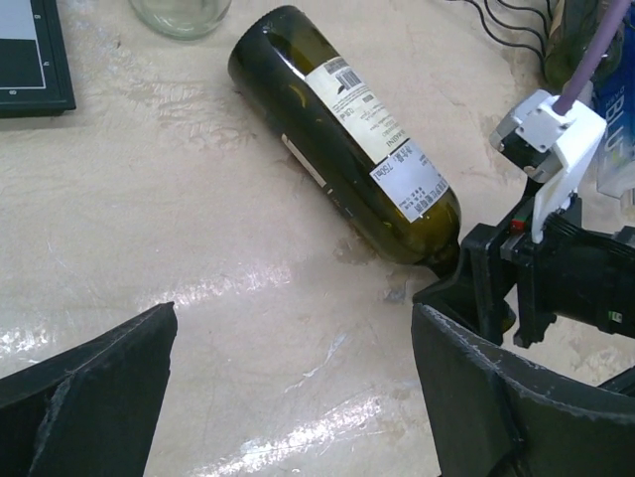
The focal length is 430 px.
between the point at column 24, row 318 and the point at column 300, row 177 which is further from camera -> The more distant is the point at column 300, row 177.
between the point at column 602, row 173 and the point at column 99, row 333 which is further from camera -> The more distant is the point at column 602, row 173.
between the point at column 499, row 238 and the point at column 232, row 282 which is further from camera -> The more distant is the point at column 232, row 282.
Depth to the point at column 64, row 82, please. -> I'd estimate 0.276 m.
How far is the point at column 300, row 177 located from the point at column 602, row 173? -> It comes to 0.356 m.
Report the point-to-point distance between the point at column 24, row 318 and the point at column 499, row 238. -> Best guess: 0.284 m.
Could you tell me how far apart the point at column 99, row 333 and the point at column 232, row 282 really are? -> Around 0.090 m, point to point.
